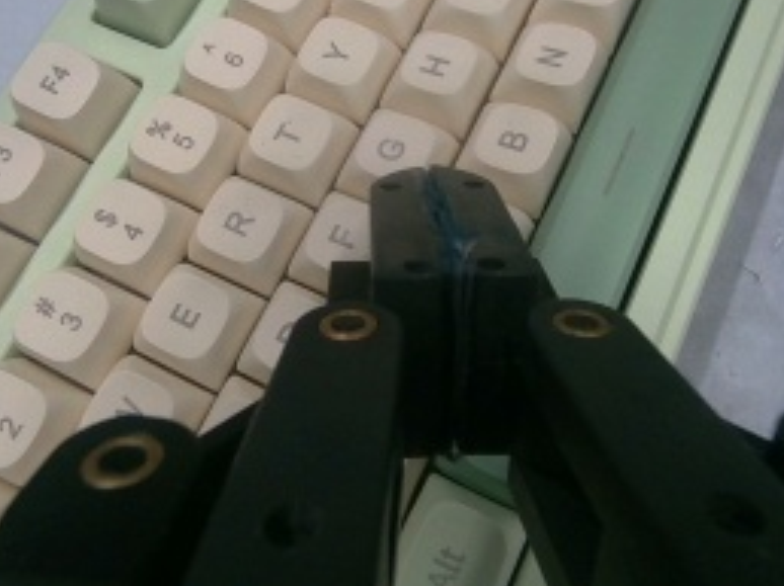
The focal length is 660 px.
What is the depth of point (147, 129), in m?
0.12
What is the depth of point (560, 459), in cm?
7.5
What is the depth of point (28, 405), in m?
0.11
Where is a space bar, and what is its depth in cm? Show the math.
Pixel: (594, 226)
Opposite edges: (602, 90), (689, 126)
Apparent span = sqrt((689 - 602)^2 + (126 - 90)^2) = 94 px
True span: about 1.7 cm
Distance = focal length * true span / apparent span = 660 * 1.7 / 94 = 11.9 cm
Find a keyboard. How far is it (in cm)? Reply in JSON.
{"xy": [296, 47], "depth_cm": 12.9}
